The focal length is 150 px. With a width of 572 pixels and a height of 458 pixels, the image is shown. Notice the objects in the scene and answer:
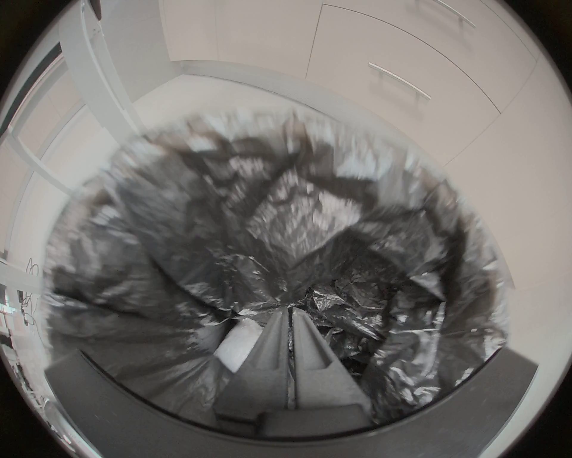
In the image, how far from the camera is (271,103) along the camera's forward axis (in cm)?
44.3

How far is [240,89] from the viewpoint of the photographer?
467 mm

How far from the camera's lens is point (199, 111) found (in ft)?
1.30

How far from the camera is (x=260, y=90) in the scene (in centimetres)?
47.2

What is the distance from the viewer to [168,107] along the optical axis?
16.02 inches
